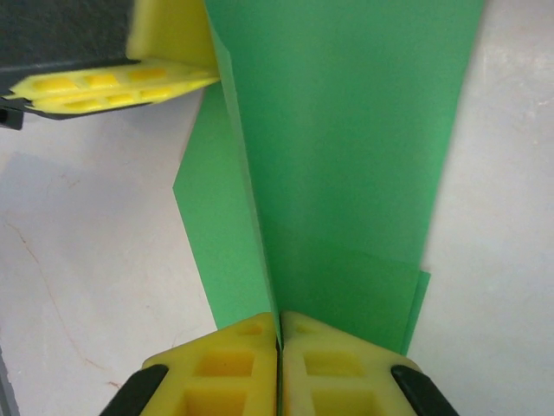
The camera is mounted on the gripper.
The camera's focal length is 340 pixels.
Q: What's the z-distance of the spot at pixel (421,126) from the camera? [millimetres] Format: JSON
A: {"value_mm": 93}
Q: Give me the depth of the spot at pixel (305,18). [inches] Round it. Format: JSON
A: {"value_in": 4}
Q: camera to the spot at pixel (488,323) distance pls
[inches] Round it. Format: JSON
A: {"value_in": 3}
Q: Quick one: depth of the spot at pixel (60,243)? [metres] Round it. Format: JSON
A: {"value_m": 0.19}
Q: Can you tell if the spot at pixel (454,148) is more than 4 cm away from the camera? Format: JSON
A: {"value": true}
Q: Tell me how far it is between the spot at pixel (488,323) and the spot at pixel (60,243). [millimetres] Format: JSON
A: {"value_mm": 200}
